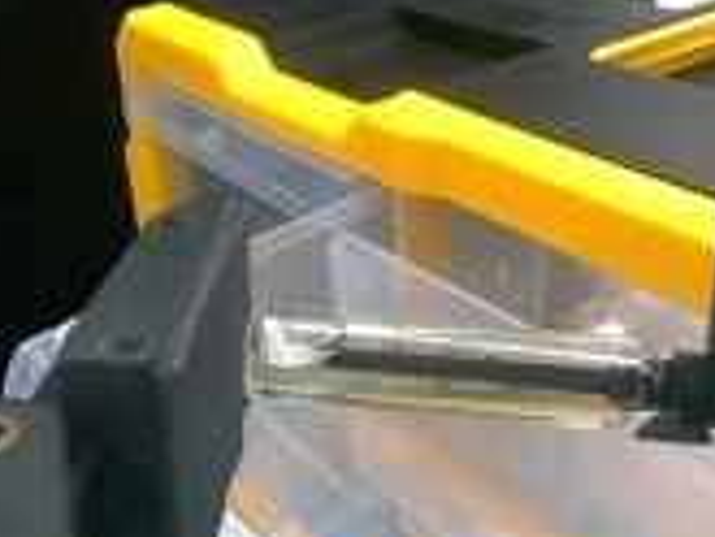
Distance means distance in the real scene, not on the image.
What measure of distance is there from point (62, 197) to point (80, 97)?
14.0 cm

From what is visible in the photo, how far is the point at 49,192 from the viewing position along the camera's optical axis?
4.204 ft

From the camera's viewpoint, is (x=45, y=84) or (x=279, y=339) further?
(x=45, y=84)

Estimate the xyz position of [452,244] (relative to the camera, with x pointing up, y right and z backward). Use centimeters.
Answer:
(0.6, 2.2, -21.7)

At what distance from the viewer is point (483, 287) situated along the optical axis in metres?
0.218

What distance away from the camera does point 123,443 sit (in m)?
0.072

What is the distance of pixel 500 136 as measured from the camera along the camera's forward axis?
196 mm

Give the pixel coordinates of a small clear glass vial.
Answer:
(435, 365)

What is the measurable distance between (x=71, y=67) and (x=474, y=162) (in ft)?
3.732

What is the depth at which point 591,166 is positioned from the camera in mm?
180

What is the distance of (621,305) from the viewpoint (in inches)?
7.67

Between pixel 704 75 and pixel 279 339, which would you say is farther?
pixel 704 75

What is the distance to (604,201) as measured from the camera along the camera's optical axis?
171 millimetres

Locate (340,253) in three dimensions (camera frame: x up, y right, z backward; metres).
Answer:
(0.004, -0.004, -0.213)

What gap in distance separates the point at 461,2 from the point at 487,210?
120 mm

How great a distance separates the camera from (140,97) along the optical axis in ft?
0.986

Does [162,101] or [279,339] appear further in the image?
[162,101]
